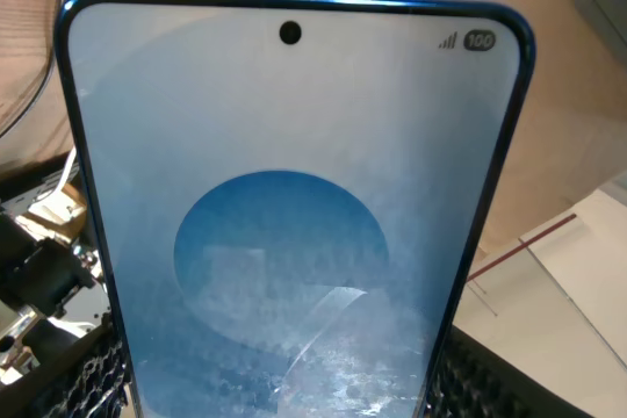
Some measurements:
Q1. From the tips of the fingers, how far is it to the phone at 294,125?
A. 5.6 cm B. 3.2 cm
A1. A

